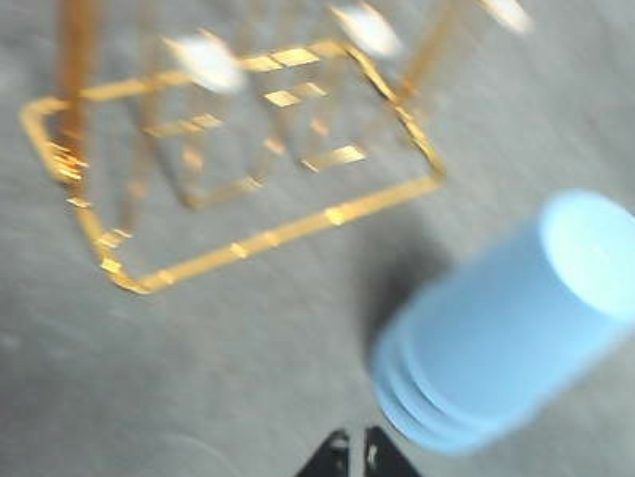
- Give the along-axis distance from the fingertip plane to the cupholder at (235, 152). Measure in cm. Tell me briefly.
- About 34.0 cm.
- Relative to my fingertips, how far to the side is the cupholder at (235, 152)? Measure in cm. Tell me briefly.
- Best guess: 7.6 cm left.
